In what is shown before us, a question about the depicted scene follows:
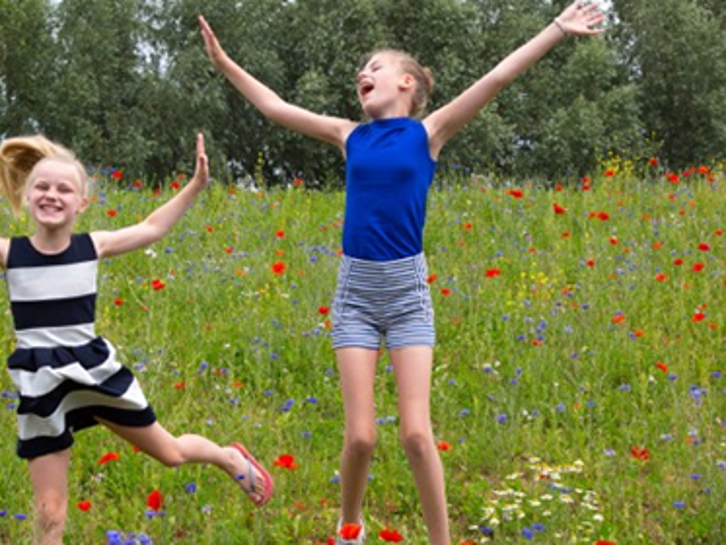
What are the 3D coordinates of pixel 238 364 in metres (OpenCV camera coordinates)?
(-0.67, 0.50, 6.28)

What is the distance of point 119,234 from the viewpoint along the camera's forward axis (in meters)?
4.15

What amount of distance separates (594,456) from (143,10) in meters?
34.3

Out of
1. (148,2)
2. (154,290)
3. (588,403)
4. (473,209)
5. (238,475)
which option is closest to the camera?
(238,475)

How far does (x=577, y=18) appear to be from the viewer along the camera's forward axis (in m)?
4.36

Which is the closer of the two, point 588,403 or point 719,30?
point 588,403

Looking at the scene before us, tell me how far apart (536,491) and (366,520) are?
0.76 metres

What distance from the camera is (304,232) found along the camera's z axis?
8.78 metres

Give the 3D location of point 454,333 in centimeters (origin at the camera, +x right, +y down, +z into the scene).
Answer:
(53, 36, 689)

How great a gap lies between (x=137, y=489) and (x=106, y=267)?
297 cm

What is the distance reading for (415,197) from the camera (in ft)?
14.2

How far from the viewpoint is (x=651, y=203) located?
10072 mm

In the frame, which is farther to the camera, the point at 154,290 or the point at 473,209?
the point at 473,209

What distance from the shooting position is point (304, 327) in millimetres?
6611

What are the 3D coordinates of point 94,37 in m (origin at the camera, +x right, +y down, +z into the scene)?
(-8.38, -7.33, 36.20)

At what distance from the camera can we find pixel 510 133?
33.8 meters

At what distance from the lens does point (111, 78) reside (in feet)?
120

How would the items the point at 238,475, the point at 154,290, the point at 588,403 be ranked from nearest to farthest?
the point at 238,475 < the point at 588,403 < the point at 154,290

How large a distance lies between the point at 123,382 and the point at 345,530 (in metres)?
0.90

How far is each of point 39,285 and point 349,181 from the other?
48.7 inches

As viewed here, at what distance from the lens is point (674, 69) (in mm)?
39197

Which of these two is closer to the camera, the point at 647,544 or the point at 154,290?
the point at 647,544

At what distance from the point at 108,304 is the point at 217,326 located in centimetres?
71
